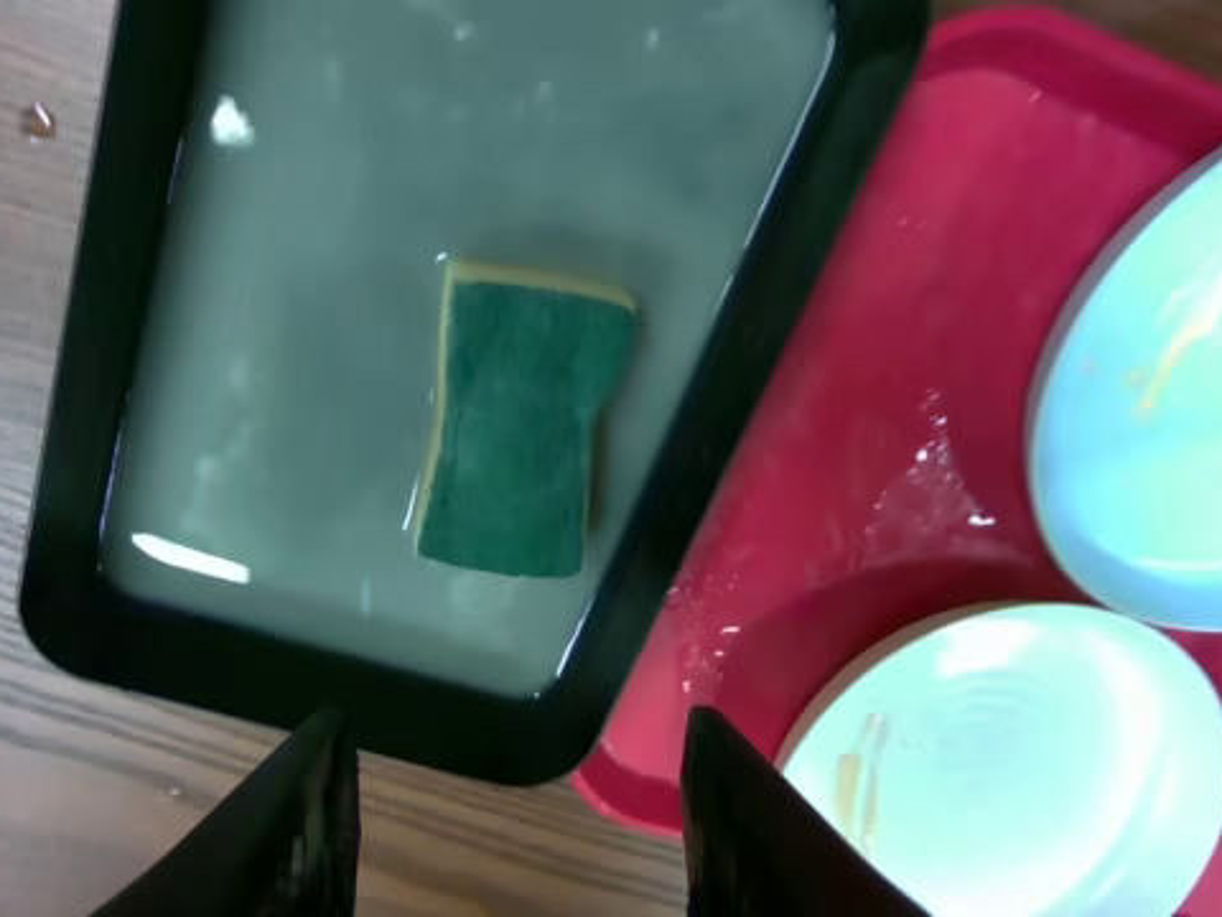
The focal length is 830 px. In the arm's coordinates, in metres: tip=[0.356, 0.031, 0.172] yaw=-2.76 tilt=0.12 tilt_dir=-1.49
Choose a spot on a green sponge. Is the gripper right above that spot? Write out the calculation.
Green sponge: pixel (533, 327)
Where the gripper would land: (499, 400)
Error right in the picture ≈ 0.010 m
Error up in the picture ≈ 0.022 m
Picture right, in the arm's axes = (cos(yaw), sin(yaw)) = (cos(-2.76), sin(-2.76)) = (-0.928, -0.372)
Picture up, in the arm's axes = (-sin(yaw), cos(yaw)) = (0.372, -0.928)
Move = error right · picture right + error up · picture up = 0.010 · (-0.928, -0.372) + 0.022 · (0.372, -0.928) = (-0.001, -0.024) m
New position = tip + move = (0.356, 0.031) + (-0.001, -0.024) = (0.355, 0.007) m
Length of the move = √((-0.001)² + (-0.024)²) = 0.024 m
Lined up (within 0.02 m)? 0.024 ≥ 0.02, so no
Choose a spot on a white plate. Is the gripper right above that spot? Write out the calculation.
White plate: pixel (1014, 750)
Where the gripper would land: (499, 400)
Error right in the picture ≈ 0.202 m
Error up in the picture ≈ -0.148 m
Picture right, in the arm's axes = (cos(yaw), sin(yaw)) = (cos(-2.76), sin(-2.76)) = (-0.928, -0.372)
Picture up, in the arm's axes = (-sin(yaw), cos(yaw)) = (0.372, -0.928)
Move = error right · picture right + error up · picture up = 0.202 · (-0.928, -0.372) + (-0.148) · (0.372, -0.928) = (-0.243, 0.062) m
New position = tip + move = (0.356, 0.031) + (-0.243, 0.062) = (0.113, 0.093) m
Length of the move = √((-0.243)² + 0.062²) = 0.251 m
Lined up (within 0.02 m)? 0.251 ≥ 0.02, so no
